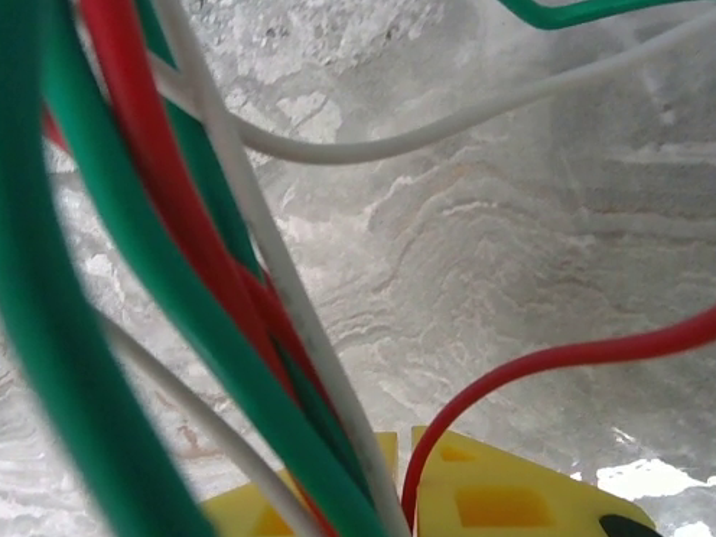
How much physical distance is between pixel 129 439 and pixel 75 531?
217 millimetres

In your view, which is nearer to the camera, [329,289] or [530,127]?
[530,127]

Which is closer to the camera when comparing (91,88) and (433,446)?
(91,88)

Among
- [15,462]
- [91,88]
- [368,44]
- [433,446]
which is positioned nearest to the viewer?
[91,88]

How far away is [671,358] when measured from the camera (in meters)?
0.095

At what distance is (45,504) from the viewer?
0.736 feet

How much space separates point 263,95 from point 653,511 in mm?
118

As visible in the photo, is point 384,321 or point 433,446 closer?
point 433,446

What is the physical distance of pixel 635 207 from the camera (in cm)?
9.3

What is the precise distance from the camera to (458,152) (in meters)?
0.108

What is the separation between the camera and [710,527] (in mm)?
98

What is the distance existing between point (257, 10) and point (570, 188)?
80 millimetres

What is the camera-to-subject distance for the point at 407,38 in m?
0.108

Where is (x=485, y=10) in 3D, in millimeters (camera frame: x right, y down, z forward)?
(23, -47, 99)

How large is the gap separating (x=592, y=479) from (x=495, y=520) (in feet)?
0.146

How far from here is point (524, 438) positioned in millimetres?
113

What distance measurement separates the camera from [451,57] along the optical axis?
0.104 meters

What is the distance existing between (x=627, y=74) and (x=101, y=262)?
0.152m

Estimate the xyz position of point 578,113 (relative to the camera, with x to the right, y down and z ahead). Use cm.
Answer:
(3.8, -2.7, 9.5)

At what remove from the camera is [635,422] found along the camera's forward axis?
0.330ft

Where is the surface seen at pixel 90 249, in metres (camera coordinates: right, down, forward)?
(-0.081, -0.006, 0.177)

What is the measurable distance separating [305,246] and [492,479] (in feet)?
0.244

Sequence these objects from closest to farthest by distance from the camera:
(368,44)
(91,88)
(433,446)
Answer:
1. (91,88)
2. (433,446)
3. (368,44)
